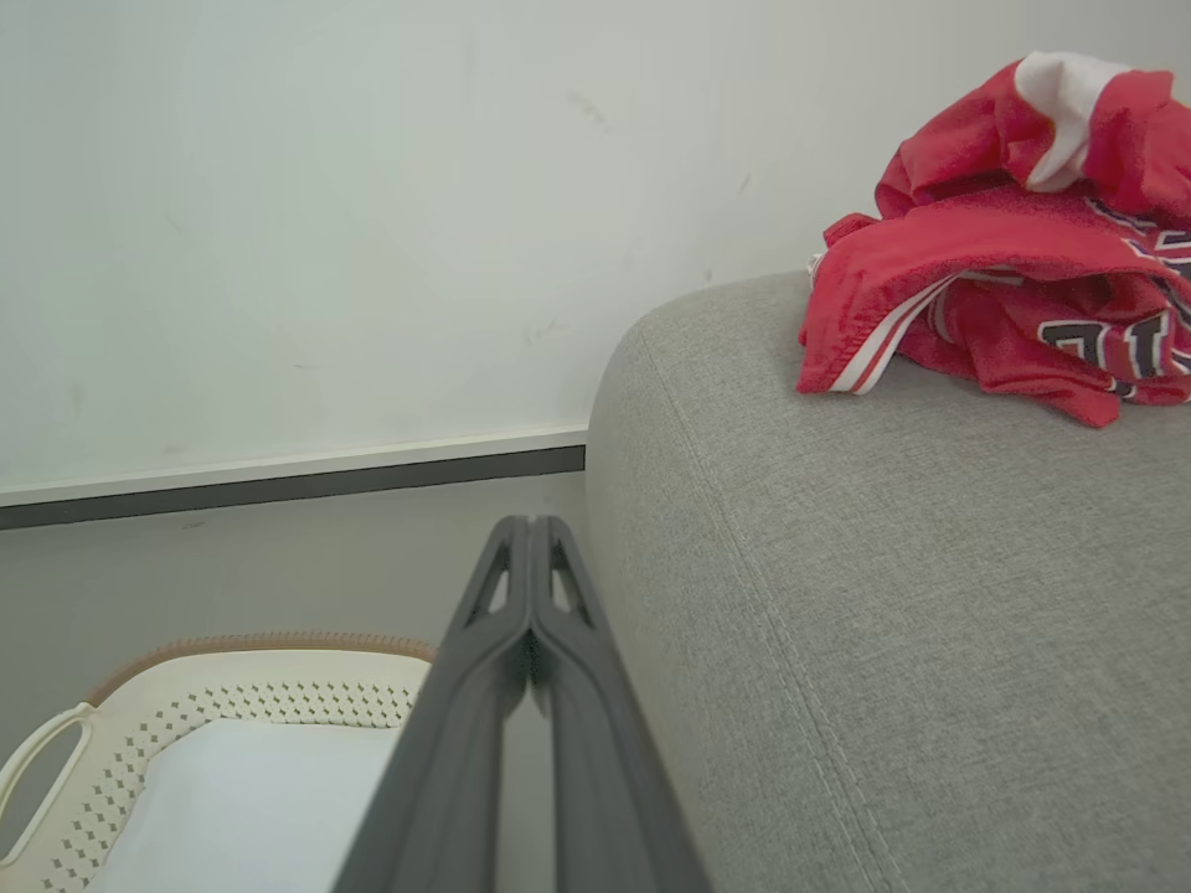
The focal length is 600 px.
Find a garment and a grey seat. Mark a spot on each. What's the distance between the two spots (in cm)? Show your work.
Garment: at (1055, 262), depth ≈ 21.1 cm
Grey seat: at (972, 609), depth ≈ 19.7 cm
Difference in the image plane ≈ 13.2 cm
Depth difference = 21.1 − 19.7 = 1.4 cm
Distance = √(difference in the image plane² + depth difference²) = √(13.2² + 1.4²) = 13.3 cm
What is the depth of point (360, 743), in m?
0.497
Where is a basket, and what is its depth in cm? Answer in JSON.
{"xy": [310, 677], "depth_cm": 48.4}
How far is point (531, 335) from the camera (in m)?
0.712
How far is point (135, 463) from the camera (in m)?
0.795
